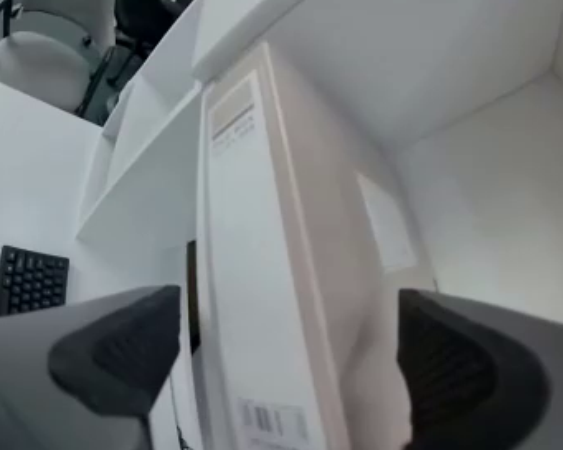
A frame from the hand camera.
Relative to the camera, the spot at pixel (258, 365) sits at a depth of 8.9 centimeters.
The spot at pixel (114, 276) sits 51.7 centimeters from the camera.
The depth at the spot at pixel (170, 307) is 8.7 centimeters.
The spot at pixel (484, 106) appears at a camera distance of 22.5 centimeters.
Weighing the spot at pixel (459, 203) against the spot at pixel (248, 71) for camera distance, the nearer is the spot at pixel (248, 71).
The image puts the spot at pixel (405, 22) at a depth of 12.3 centimeters.
